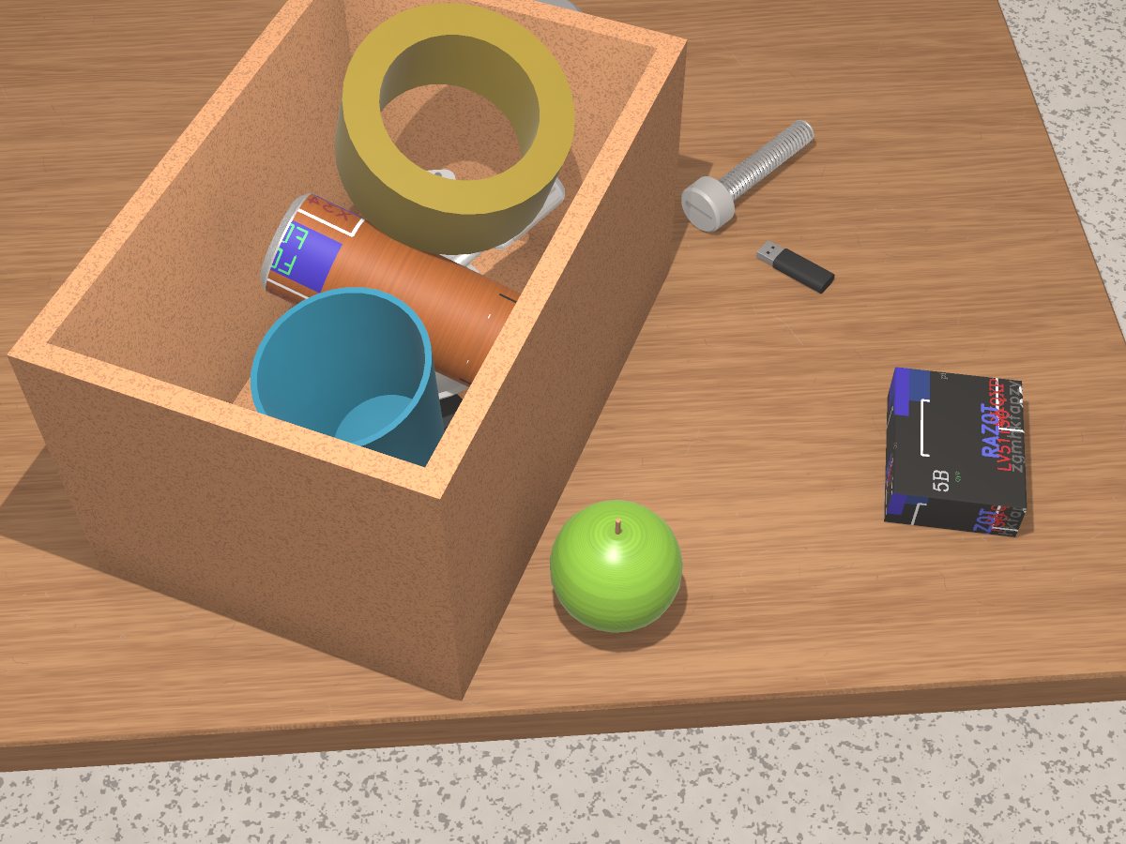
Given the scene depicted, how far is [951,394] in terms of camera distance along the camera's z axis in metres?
0.836

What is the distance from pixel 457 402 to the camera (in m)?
0.819

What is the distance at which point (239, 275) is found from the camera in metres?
0.825

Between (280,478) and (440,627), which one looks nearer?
(280,478)

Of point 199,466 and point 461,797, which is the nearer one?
point 199,466

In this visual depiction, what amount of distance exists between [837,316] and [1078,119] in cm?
140.8

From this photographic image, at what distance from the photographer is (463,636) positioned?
72.2 cm

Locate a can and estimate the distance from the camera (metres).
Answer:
(385, 263), 0.757 metres

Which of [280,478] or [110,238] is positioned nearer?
[280,478]

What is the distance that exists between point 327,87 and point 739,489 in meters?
0.310

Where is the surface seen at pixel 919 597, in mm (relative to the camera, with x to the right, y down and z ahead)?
(178, 88, 792)

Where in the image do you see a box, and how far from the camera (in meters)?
(955, 452), 0.813 meters

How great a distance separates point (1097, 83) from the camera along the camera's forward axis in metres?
2.199

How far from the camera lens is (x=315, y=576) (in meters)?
0.715

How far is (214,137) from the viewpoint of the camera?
75.5cm

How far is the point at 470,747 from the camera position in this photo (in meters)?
1.591

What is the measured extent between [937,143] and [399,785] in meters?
0.879

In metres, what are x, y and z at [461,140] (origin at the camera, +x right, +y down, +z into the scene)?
(-0.057, -0.159, 0.891)

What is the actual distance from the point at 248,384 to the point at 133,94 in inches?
10.37
